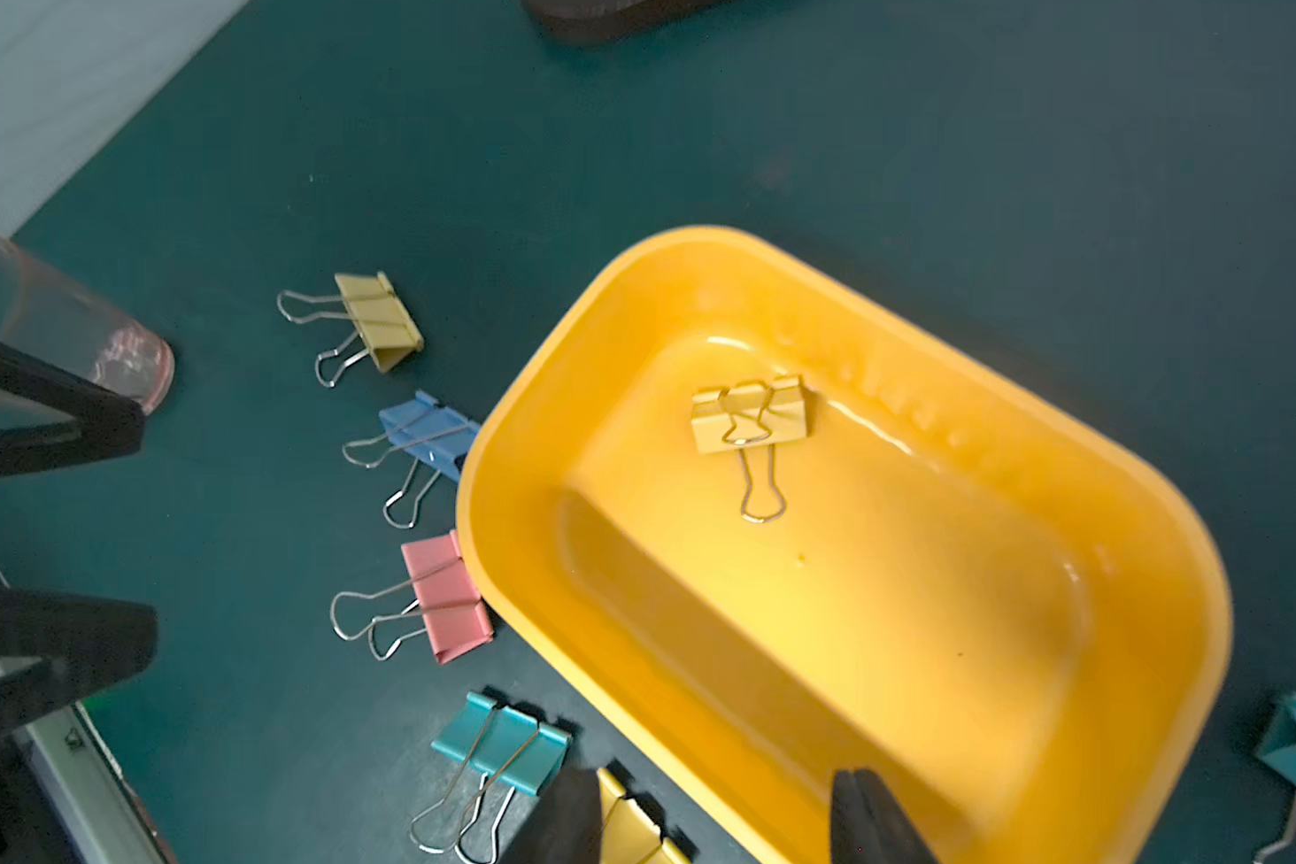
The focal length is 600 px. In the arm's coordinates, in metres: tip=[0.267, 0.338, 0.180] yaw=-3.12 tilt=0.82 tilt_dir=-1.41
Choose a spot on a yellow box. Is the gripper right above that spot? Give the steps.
Yellow box: pixel (970, 627)
Spot straight below the gripper: (759, 740)
Offset right in the image ≈ 0.088 m
Offset up in the image ≈ 0.042 m
Image right, in the arm's axes = (cos(yaw), sin(yaw)) = (cos(-3.12), sin(-3.12)) = (-1.000, -0.022)
Image up, in the arm's axes = (-sin(yaw), cos(yaw)) = (0.022, -1.000)
Move = offset right · image right + offset up · image up = 0.088 · (-1.000, -0.022) + 0.042 · (0.022, -1.000) = (-0.087, -0.044) m
Goal = tip + move = (0.267, 0.338) + (-0.087, -0.044) = (0.180, 0.294) m
Distance to move = √((-0.087)² + (-0.044)²) = 0.097 m
Lined up (within 0.02 m)? 0.097 ≥ 0.02, so no
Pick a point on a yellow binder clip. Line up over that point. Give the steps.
Yellow binder clip: pixel (368, 303)
Spot straight below the gripper: (759, 740)
Offset right in the image ≈ -0.209 m
Offset up in the image ≈ 0.204 m
Image right, in the arm's axes = (cos(yaw), sin(yaw)) = (cos(-3.12), sin(-3.12)) = (-1.000, -0.022)
Image up, in the arm's axes = (-sin(yaw), cos(yaw)) = (0.022, -1.000)
Move = offset right · image right + offset up · image up = -0.209 · (-1.000, -0.022) + 0.204 · (0.022, -1.000) = (0.213, -0.199) m
Goal = tip + move = (0.267, 0.338) + (0.213, -0.199) = (0.480, 0.139) m
Distance to move = √(0.213² + (-0.199)²) = 0.291 m
Lined up before moving (within 0.02 m)? 0.291 ≥ 0.02, so no
